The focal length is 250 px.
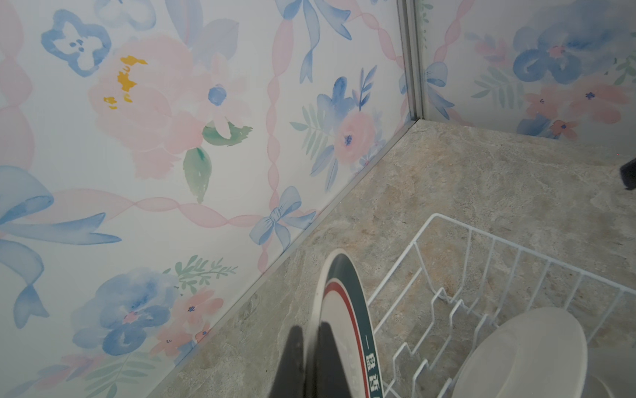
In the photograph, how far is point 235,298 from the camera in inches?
21.15

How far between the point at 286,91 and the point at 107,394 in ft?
1.978

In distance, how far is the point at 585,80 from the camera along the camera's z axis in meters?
0.475

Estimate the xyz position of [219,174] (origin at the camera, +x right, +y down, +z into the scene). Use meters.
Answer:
(-0.179, -0.040, 0.436)

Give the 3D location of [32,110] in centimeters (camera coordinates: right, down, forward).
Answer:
(-33.4, -9.8, 27.0)

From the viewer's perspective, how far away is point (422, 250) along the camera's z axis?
45.7 cm

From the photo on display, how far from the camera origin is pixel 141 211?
0.372 meters

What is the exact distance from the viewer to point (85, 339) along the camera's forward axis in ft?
1.220

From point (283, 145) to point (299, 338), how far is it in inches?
17.72

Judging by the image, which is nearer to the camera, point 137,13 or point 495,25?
point 137,13

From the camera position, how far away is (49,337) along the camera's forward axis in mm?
340

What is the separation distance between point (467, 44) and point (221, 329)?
2.536 feet

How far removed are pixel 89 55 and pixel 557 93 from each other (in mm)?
787

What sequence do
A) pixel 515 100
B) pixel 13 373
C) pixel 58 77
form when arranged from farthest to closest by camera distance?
pixel 515 100 → pixel 13 373 → pixel 58 77

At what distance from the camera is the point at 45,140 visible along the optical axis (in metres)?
0.284

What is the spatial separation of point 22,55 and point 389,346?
57.2cm

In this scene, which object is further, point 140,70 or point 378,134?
point 378,134

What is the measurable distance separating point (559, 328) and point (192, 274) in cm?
50.1

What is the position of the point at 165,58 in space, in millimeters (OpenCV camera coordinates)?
(-217, -186, 338)

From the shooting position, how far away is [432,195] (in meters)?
0.527

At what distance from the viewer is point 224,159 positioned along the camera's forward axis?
1.430 ft

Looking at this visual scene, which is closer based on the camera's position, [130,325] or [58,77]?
[58,77]

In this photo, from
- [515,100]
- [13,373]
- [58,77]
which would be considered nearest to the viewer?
[58,77]
